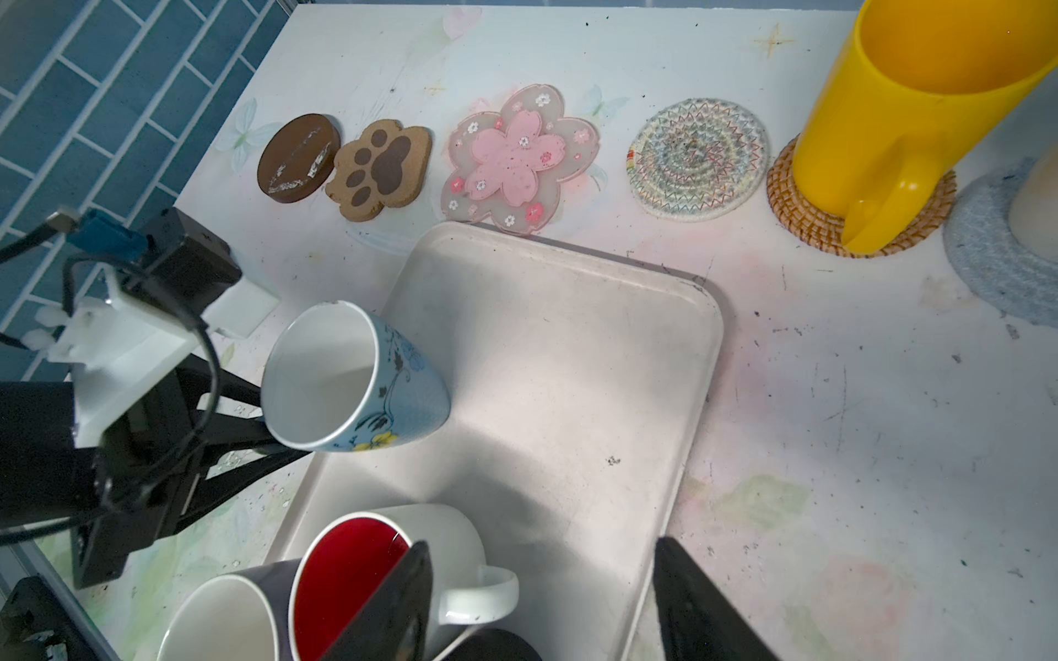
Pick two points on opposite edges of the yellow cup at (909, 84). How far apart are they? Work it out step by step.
True span ≈ 7.9 cm
Edge pixels: (852, 30), (974, 146)
Apparent span = √((974 − 852)² + (146 − 30)²) = 168 px
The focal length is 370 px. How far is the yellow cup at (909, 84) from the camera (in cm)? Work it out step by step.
Distance from the camera = focal length × true span ÷ apparent span = 370 × 7.9 ÷ 168 = 17.4 cm
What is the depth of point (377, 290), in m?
0.361
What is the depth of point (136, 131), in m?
0.494
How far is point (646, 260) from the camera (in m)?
0.295
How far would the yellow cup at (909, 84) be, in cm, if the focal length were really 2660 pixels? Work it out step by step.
Distance from the camera = focal length × true span ÷ apparent span = 2660 × 7.9 ÷ 168 = 125.1 cm
